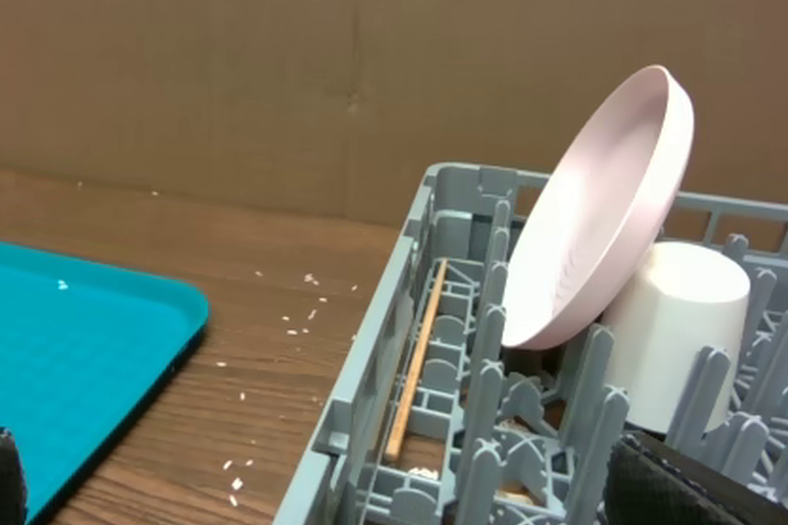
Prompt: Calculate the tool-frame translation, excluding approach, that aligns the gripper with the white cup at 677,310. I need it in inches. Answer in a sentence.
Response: Aligning the claw with the white cup at 677,310 in the gripper's own frame takes 7.0in to the right and 3.4in down.

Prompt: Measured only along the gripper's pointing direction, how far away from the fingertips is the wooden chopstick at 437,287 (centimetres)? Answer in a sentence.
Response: Along the gripper's pointing direction, the wooden chopstick at 437,287 lies ahead of the fingertips by 35.1cm.

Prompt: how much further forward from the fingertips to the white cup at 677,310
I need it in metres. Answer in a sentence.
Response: For the fingertips to be even with the white cup at 677,310, the arm must advance 0.188m.

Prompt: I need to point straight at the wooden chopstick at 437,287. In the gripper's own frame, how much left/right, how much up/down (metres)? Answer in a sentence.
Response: The in-plane displacement from the gripper axis to the wooden chopstick at 437,287 amounts to 0.096m to the right and 0.164m down.

